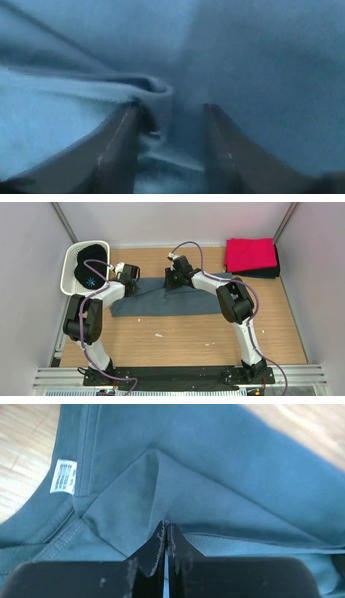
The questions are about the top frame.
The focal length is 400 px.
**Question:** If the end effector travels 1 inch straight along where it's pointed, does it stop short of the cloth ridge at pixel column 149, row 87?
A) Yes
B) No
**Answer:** B

